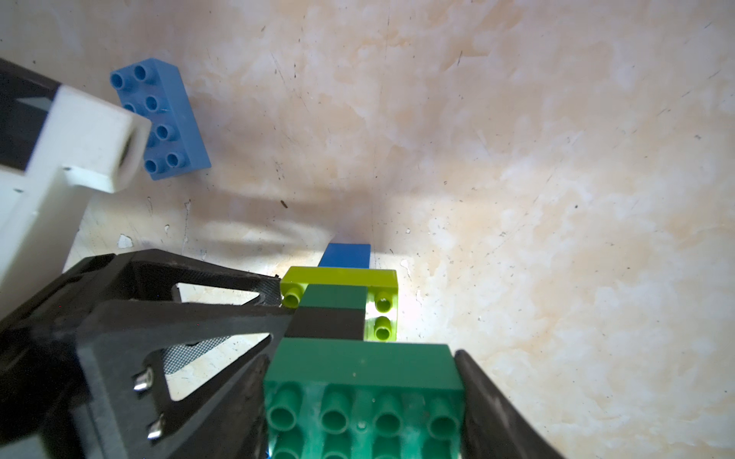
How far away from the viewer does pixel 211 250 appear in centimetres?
20.2

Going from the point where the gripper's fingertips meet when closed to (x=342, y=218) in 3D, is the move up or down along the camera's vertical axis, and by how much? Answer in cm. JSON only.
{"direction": "up", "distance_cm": 5.3}

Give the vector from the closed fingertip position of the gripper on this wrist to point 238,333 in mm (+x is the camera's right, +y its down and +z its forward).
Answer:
(-55, -4, 20)

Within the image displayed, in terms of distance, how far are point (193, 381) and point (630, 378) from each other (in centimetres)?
36.7

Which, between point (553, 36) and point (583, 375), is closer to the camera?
point (553, 36)

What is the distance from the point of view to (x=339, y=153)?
17.6 cm

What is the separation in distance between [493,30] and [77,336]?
0.755 ft

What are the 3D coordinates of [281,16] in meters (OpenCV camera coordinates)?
(-0.048, -0.118, 0.159)

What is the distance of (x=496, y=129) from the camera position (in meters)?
0.165

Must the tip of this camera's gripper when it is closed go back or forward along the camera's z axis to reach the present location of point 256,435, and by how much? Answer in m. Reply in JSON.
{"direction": "back", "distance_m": 0.025}

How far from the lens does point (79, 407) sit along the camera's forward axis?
83 millimetres

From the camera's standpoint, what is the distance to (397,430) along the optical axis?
0.077m

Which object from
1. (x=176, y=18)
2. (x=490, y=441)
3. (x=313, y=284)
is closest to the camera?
(x=490, y=441)

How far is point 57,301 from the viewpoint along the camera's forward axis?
96 mm

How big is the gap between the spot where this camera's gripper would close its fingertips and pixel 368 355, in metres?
0.009

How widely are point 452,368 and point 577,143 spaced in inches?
6.40

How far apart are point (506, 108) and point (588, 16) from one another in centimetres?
6.0

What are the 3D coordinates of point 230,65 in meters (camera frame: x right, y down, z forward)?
(-0.084, -0.095, 0.168)

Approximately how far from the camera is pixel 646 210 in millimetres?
171

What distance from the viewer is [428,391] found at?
0.078 m

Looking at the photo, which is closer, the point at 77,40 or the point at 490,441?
the point at 490,441

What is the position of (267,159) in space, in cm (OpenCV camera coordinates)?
(-6.4, -4.1, 18.1)

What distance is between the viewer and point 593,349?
0.198 m

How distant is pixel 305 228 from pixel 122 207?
14.4cm

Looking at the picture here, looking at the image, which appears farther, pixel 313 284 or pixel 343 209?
pixel 343 209

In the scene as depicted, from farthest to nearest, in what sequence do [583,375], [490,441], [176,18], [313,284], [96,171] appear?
[583,375] > [176,18] > [313,284] > [96,171] > [490,441]

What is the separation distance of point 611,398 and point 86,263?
1.213 ft
